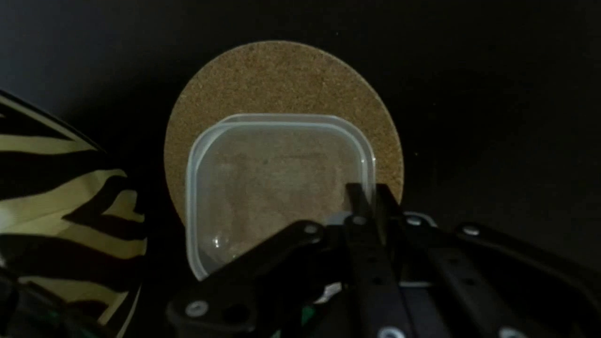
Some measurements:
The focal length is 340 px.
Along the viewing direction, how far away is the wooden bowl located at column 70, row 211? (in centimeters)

Its depth is about 17.3cm.

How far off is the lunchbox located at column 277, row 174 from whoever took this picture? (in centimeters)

The lunchbox located at column 277, row 174 sits about 18.7cm away.

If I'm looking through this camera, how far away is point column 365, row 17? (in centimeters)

21.6cm, roughly.

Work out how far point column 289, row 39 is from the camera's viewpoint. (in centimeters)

23.3cm from the camera.

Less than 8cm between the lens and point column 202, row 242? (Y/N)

N

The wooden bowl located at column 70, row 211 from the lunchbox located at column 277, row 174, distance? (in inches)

roughly 4.2in

